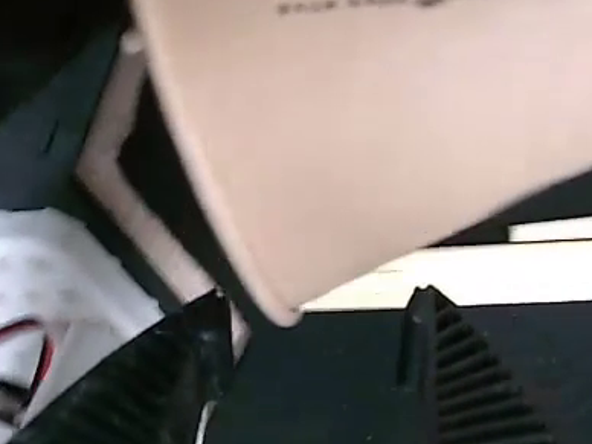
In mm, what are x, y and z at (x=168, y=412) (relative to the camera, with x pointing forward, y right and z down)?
(103, -19, 29)

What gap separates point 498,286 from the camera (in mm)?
179

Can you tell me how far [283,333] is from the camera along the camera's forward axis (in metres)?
0.193

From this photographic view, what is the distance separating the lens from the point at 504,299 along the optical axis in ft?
0.592

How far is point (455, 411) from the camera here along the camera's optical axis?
0.326ft

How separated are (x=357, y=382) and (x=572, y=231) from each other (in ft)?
0.240

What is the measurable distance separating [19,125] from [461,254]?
0.371 ft

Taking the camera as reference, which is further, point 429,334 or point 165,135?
point 165,135

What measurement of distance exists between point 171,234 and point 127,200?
0.014 m

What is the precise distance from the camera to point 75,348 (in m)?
0.179

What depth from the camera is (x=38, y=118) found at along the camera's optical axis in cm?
16.5

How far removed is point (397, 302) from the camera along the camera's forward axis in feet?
0.600

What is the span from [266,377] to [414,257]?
0.193 ft

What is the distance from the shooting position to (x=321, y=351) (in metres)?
0.195

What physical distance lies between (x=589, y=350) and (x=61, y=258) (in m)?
0.142

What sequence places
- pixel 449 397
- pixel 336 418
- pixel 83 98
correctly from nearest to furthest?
pixel 449 397 → pixel 83 98 → pixel 336 418

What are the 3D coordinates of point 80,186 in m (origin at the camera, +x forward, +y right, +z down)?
(0.174, -0.055, -0.009)

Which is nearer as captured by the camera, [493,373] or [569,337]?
[493,373]

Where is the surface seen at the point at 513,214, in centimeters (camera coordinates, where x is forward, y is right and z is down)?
(17.0, 5.4, -0.2)

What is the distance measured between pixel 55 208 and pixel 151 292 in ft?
0.110

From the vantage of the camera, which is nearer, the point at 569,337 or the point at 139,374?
the point at 139,374

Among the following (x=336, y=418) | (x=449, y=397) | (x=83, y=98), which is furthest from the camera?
(x=336, y=418)

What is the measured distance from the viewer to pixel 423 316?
12.1 cm
